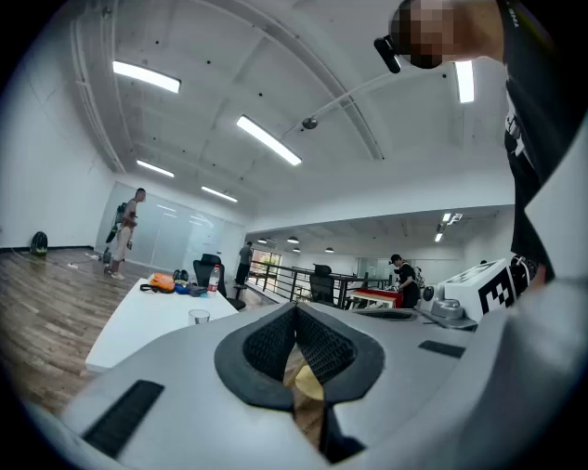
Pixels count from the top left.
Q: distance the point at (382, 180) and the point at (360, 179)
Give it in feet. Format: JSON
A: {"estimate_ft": 1.5}
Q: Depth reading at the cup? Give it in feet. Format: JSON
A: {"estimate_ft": 1.3}
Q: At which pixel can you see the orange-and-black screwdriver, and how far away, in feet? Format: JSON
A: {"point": null, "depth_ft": null}
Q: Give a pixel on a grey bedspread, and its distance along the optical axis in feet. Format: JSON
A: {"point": null, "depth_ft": null}
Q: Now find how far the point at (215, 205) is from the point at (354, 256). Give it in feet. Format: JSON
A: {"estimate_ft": 19.1}
